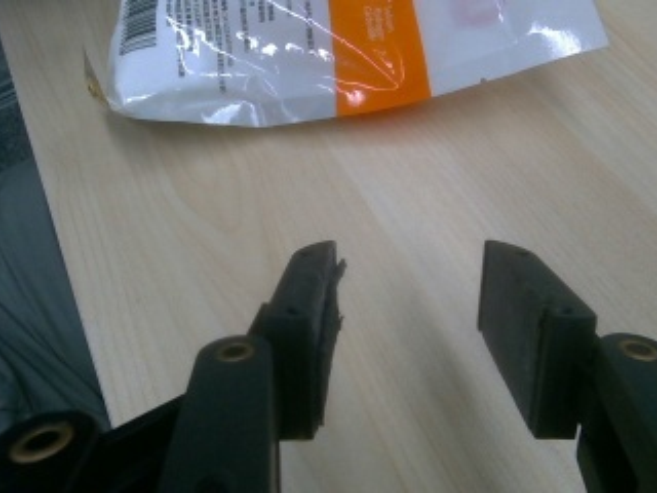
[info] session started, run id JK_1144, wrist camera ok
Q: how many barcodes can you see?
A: just one
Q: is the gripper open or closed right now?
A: the gripper is open.
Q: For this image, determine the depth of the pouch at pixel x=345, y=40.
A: 7.0in.
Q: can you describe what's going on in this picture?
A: two dark gripper fingers reach in from the bottom over a light wood-look table. a shiny white plastic packet with an orange band and printed text lies at the top, partly cut off by the frame. past the table's left edge there's some dark greyish fabric.
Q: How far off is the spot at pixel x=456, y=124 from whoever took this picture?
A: 6.8in.
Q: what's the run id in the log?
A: the run id is JK_1144.
